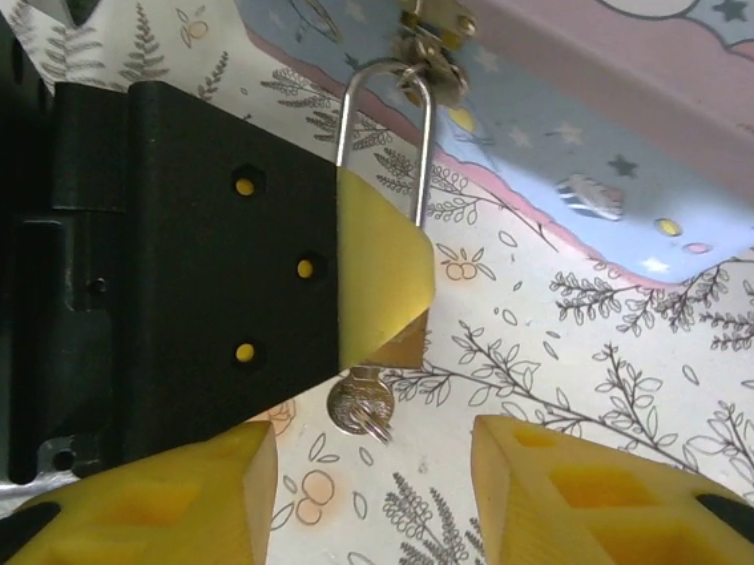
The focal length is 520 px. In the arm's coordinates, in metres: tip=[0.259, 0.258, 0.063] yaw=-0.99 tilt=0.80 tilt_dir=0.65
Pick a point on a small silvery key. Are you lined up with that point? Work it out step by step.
Small silvery key: at (361, 406)
Spot straight below the gripper: (385, 443)
Offset right in the picture ≈ -0.004 m
Offset up in the picture ≈ 0.008 m
Picture right, in the arm's axes = (cos(yaw), sin(yaw)) = (cos(-0.99), sin(-0.99)) = (0.549, -0.836)
Picture up, in the arm's axes = (-sin(yaw), cos(yaw)) = (0.836, 0.549)
Move = offset right · picture right + offset up · picture up = -0.004 · (0.549, -0.836) + 0.008 · (0.836, 0.549) = (0.004, 0.008) m
New position = tip + move = (0.259, 0.258) + (0.004, 0.008) = (0.263, 0.266) m
Length of the move = √(0.004² + 0.008²) = 0.009 m
Lined up (within 0.02 m)? 0.009 < 0.02, so yes
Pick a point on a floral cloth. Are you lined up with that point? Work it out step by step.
Floral cloth: at (576, 366)
Spot straight below the gripper: (385, 443)
Offset right in the picture ≈ 0.053 m
Offset up in the picture ≈ 0.019 m
Picture right, in the arm's axes = (cos(yaw), sin(yaw)) = (cos(-0.99), sin(-0.99)) = (0.549, -0.836)
Picture up, in the arm's axes = (-sin(yaw), cos(yaw)) = (0.836, 0.549)
Move = offset right · picture right + offset up · picture up = 0.053 · (0.549, -0.836) + 0.019 · (0.836, 0.549) = (0.045, -0.034) m
New position = tip + move = (0.259, 0.258) + (0.045, -0.034) = (0.304, 0.224) m
Length of the move = √(0.045² + (-0.034)²) = 0.056 m
Lined up (within 0.02 m)? 0.056 ≥ 0.02, so no
